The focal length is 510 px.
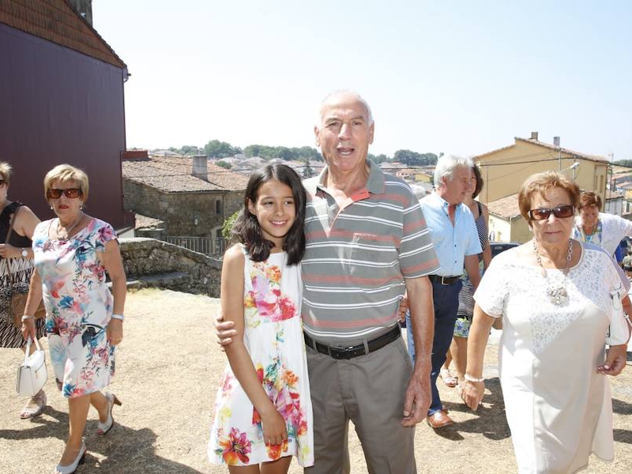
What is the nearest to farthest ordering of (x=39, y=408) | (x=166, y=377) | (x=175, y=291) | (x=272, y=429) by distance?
(x=272, y=429)
(x=39, y=408)
(x=166, y=377)
(x=175, y=291)

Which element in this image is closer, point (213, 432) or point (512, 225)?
point (213, 432)

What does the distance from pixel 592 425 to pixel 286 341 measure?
1.48m

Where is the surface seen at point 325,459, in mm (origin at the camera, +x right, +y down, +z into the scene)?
(43, 1040, 2402)

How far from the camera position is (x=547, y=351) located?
2.25 meters

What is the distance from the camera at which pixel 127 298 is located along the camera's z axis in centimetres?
766

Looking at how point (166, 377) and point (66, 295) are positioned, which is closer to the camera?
point (66, 295)

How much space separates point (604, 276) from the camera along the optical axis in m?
2.30

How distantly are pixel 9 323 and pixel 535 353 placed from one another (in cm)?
356

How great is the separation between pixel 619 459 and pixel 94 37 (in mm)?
15625

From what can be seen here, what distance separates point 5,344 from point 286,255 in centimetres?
273

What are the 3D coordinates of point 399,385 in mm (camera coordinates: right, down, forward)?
(376, 668, 2308)

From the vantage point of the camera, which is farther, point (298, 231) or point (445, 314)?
point (445, 314)

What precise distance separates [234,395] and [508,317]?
1.29m

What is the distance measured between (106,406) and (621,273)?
3302 mm

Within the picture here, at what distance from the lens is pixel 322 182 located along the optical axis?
2439 millimetres

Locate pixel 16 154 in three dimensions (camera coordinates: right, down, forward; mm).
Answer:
(-6372, -1760, 11104)

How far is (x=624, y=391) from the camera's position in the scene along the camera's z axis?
4.10 metres

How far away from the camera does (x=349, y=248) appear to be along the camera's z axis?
2191mm

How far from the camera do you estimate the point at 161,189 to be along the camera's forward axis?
28140 mm

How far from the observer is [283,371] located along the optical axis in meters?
2.22

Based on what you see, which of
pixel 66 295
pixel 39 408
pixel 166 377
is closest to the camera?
pixel 66 295

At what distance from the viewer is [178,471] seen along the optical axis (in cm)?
317
